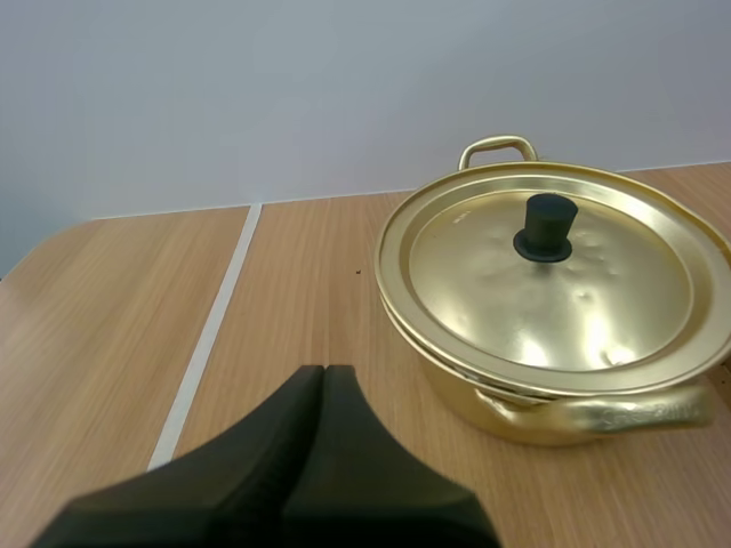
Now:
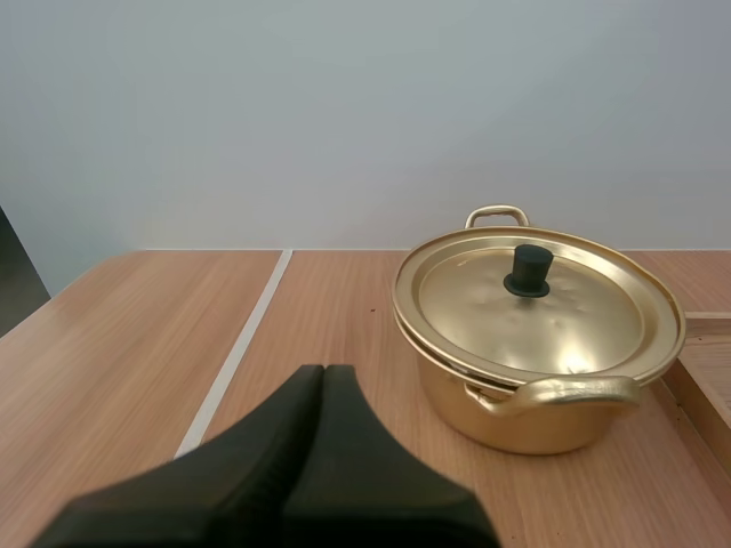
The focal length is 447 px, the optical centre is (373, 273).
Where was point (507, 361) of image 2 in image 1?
[526, 354]
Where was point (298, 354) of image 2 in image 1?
[276, 336]
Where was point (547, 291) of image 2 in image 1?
[569, 252]
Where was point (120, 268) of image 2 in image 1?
[68, 245]
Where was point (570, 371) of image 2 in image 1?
[605, 362]
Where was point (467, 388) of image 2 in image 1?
[479, 392]
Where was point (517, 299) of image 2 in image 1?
[533, 266]
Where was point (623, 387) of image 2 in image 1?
[691, 405]
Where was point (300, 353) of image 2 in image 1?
[279, 335]
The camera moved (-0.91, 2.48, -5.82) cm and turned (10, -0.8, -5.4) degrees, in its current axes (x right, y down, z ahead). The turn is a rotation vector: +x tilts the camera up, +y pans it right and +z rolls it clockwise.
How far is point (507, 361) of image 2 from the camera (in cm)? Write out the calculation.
Same point in image 1: (526, 354)
Lens distortion: small
With the camera's turn undone = (526, 354) rotated by (-10, 0.8, 5.4) degrees = (529, 454)
Shift in y = 454 - 361 = 93 px
Pixels from centre = 454 - 273 = 181 px
Depth = (focal length × move down - pixels from centre × move ahead) / shift = (447 × 2.48 - 181 × (-5.82)) / 93 = (1108.56 - (-1053.42)) / 93 = 2161.98 / 93 = 23.2 cm
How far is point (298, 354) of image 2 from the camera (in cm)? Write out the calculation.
Same point in image 1: (276, 336)
Lens distortion: small
With the camera's turn undone = (276, 336) rotated by (-10, 0.8, 5.4) degrees = (269, 408)
Shift in y = 408 - 354 = 54 px
Pixels from centre = 408 - 273 = 135 px
Depth = (focal length × move down - pixels from centre × move ahead) / shift = (447 × 2.48 - 135 × (-5.82)) / 54 = (1108.56 - (-785.7)) / 54 = 1894.26 / 54 = 35.1 cm
